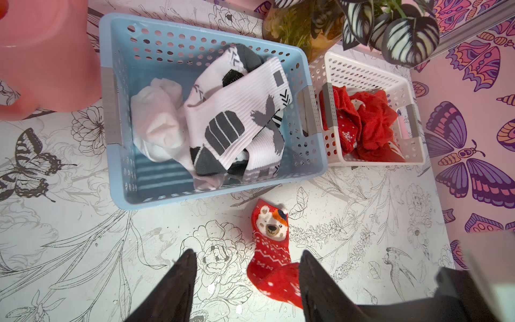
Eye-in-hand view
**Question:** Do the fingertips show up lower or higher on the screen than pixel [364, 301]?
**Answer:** higher

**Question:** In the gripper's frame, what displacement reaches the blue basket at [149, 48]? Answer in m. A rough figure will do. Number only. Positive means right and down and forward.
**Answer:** [-0.14, -0.10, 0.23]

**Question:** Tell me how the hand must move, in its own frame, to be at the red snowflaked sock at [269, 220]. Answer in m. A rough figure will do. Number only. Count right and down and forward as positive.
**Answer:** [0.03, 0.13, 0.16]

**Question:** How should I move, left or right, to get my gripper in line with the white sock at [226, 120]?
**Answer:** left

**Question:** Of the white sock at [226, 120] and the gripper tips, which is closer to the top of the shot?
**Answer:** the white sock at [226, 120]

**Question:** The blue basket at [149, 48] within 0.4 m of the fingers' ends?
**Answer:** yes

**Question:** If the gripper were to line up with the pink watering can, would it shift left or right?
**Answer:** left

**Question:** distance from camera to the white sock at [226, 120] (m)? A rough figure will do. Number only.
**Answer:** 0.24

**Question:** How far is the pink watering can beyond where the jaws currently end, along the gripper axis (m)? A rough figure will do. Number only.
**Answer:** 0.12

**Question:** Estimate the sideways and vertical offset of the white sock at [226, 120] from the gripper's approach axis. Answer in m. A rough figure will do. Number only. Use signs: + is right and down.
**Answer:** [-0.03, -0.02]

